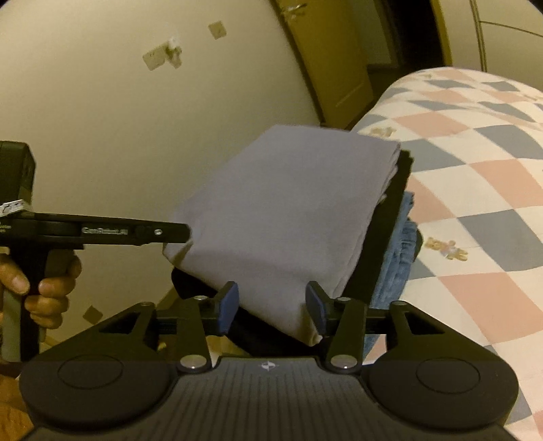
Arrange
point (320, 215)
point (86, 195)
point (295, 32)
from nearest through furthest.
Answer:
point (320, 215) < point (86, 195) < point (295, 32)

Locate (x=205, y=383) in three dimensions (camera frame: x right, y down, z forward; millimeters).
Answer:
(-16, 36, 51)

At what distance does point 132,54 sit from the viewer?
73.7cm

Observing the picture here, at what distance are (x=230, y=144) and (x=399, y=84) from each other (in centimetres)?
86.4

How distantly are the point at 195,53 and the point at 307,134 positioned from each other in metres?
1.068

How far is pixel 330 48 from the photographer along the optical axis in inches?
53.80

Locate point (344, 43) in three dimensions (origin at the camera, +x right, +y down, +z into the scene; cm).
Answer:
(52.7, -142.4, 144.0)

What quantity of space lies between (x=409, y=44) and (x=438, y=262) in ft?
10.251

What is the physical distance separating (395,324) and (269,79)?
1.507 m

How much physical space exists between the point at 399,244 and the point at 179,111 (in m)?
1.093

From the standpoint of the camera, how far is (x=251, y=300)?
191mm

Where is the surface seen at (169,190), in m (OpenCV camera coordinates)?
(-0.488, -0.204, 1.102)

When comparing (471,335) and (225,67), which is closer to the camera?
(471,335)

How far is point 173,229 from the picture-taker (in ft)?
0.634

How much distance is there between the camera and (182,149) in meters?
1.075

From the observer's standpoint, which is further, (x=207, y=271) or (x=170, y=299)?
(x=170, y=299)

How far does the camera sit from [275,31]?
1.155 meters

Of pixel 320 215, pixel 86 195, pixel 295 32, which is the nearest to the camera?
pixel 320 215

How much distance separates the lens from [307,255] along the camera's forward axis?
0.607 feet

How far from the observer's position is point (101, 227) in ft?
0.463

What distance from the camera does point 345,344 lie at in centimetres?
6.5

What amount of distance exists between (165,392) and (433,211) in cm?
47.4

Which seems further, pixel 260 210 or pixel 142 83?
pixel 142 83
